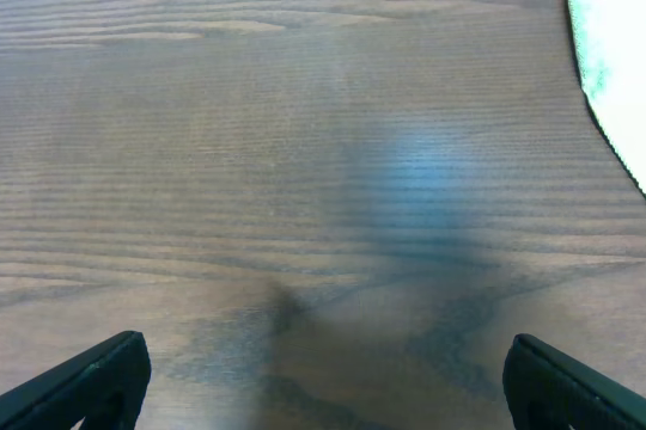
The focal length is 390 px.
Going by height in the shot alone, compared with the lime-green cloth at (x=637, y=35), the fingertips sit lower.
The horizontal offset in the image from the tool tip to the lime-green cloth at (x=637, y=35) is 19 cm to the right.
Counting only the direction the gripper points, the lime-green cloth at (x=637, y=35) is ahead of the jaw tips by 19 cm.
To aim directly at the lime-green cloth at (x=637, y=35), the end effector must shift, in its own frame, up.
